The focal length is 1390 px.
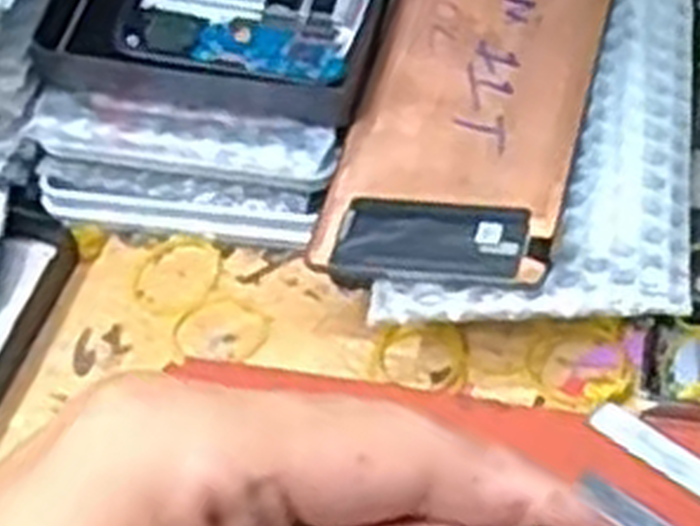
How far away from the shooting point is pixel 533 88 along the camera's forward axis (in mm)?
406

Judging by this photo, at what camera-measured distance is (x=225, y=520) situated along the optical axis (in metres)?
0.214

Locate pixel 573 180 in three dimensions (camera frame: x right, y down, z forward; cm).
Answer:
(6.3, -2.3, 38.5)

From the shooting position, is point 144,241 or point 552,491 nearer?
point 552,491

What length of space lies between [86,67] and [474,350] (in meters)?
0.150

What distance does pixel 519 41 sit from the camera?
1.371 feet

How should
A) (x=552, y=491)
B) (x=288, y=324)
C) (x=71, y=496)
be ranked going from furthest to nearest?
(x=288, y=324) → (x=552, y=491) → (x=71, y=496)

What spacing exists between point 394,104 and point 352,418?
8.22 inches

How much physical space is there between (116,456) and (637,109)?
231 mm

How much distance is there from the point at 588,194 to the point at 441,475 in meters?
0.174

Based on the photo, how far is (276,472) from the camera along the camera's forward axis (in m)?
0.214

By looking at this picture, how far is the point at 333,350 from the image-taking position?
0.416 metres

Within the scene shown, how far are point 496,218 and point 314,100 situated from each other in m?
0.072

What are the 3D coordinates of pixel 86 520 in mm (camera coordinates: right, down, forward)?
(-37, 37, 205)

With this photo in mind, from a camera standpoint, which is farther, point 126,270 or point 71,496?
point 126,270

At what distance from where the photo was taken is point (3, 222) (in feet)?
1.470

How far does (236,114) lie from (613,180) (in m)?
0.117

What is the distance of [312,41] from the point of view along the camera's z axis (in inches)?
16.89

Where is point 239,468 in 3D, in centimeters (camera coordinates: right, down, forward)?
(-1.6, 3.1, 21.2)

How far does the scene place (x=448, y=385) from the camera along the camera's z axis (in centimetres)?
40.4

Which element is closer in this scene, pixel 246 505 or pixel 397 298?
pixel 246 505

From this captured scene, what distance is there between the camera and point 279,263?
1.446 ft

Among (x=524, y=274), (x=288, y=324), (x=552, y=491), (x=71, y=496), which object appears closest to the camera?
(x=71, y=496)
